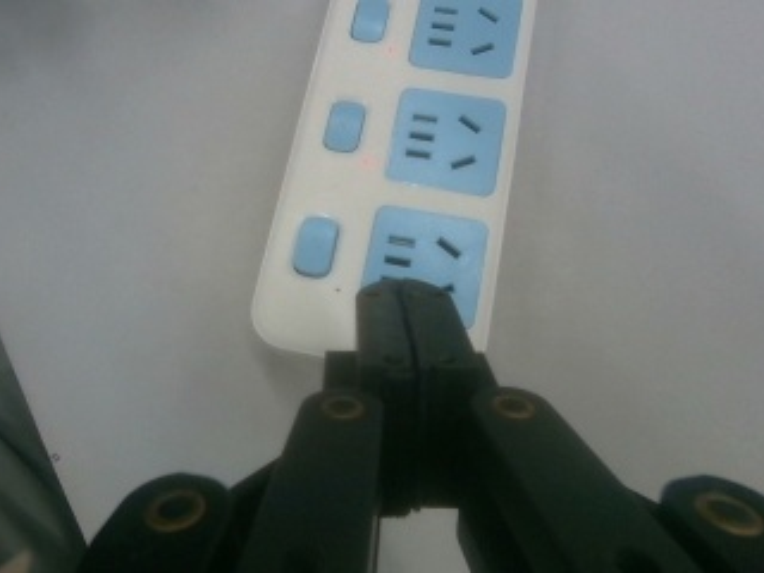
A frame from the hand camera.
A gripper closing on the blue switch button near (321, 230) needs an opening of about 0.01 meters.
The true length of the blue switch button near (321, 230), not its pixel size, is 0.02 meters.
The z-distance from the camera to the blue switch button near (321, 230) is 0.16 meters.
